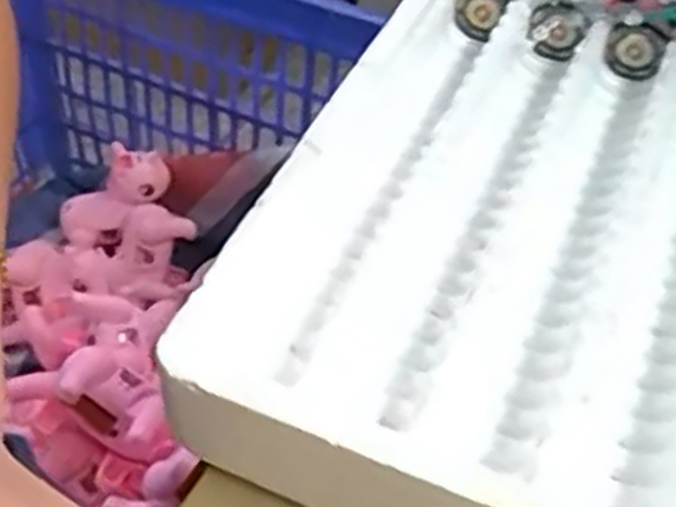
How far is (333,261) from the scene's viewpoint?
0.320 metres

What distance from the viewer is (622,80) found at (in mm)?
397

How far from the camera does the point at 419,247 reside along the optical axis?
0.328 meters

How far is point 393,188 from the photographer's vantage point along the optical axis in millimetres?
346

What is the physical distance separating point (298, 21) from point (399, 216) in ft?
2.344

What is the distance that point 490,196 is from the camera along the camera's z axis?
13.64 inches

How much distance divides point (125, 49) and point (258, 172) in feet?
0.713

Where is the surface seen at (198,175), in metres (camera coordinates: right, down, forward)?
(-0.177, -0.100, 1.206)

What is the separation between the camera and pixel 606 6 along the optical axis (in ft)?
1.250

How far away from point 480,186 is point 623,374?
0.301ft

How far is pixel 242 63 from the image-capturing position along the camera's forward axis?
107.8cm

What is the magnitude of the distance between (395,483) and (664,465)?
82 mm

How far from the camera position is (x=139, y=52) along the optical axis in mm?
1133

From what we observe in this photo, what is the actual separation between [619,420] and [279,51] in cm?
82.5

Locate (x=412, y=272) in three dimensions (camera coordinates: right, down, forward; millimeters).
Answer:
(24, 6, 320)

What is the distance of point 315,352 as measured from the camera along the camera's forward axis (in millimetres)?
296

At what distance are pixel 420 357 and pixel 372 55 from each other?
11.8 centimetres

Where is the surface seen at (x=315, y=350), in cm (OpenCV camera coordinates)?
(-0.7, 2.9, 29.6)
